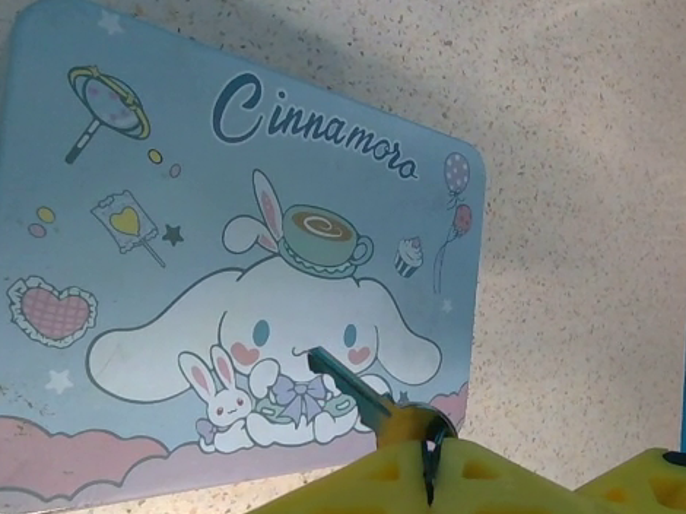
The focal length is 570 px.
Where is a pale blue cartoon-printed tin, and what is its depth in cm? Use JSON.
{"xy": [194, 218], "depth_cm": 16.2}
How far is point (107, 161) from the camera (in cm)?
14.5
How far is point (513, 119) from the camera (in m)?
0.388
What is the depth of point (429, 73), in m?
0.331
